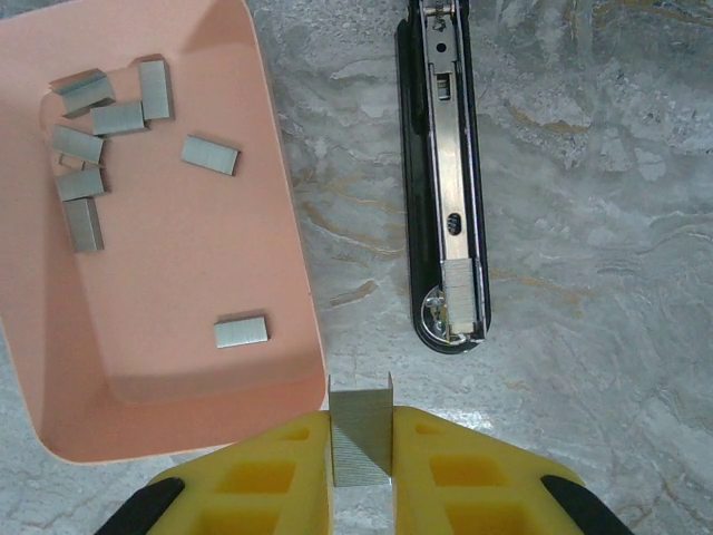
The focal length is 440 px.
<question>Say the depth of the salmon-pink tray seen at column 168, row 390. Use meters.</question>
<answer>Somewhere near 0.222m.</answer>
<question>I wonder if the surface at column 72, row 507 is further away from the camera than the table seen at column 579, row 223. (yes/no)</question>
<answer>yes</answer>
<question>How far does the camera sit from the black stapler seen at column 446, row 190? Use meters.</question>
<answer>The black stapler seen at column 446, row 190 sits about 0.177m away.</answer>
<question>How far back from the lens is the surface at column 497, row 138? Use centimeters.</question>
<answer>20.0cm or so.</answer>
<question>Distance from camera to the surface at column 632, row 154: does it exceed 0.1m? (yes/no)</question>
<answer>yes</answer>
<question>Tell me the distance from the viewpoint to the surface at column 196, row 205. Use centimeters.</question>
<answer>21.1cm, roughly.</answer>
